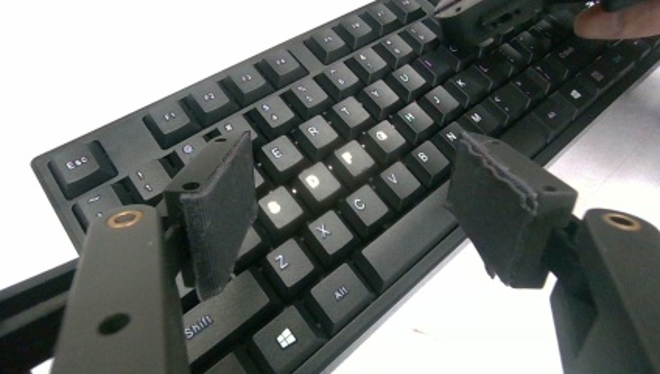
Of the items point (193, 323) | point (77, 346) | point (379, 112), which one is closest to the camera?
point (77, 346)

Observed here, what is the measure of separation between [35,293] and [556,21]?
0.265 meters

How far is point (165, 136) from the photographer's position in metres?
0.136

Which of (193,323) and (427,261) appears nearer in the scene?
(193,323)

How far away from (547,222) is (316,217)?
0.082 metres

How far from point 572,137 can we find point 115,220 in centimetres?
19.8

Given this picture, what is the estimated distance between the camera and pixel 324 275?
0.125 metres

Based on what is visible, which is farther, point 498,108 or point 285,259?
point 498,108

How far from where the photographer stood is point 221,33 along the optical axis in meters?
0.193

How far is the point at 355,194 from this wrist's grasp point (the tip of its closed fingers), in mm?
30

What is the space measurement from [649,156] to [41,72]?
32.8 cm

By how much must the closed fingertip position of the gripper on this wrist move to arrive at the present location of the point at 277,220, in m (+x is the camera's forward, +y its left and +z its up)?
(0.019, 0.024, -0.017)

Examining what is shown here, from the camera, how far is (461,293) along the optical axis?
0.143 meters

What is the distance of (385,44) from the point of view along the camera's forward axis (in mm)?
173

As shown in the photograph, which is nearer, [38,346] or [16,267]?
[38,346]

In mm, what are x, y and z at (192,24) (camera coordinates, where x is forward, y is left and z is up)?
(193, 79, 94)

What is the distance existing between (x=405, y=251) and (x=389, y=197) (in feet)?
0.076

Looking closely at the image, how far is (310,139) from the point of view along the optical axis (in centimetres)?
14.3

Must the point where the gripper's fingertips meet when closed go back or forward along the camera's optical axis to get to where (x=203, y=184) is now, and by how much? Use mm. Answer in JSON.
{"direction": "back", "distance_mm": 30}

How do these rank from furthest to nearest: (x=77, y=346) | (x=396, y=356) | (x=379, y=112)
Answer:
(x=379, y=112) → (x=396, y=356) → (x=77, y=346)

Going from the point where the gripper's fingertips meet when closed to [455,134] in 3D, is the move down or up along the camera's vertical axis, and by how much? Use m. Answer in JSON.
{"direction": "up", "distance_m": 0.019}

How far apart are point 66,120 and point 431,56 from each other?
18.0 cm

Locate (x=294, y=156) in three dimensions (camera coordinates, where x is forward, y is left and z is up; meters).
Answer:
(0.139, 0.014, 0.012)

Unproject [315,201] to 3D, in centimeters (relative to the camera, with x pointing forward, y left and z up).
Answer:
(13.2, 0.6, -0.6)

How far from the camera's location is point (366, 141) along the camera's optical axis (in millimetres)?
149

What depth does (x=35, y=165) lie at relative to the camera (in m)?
0.127

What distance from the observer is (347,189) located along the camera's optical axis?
0.458 ft
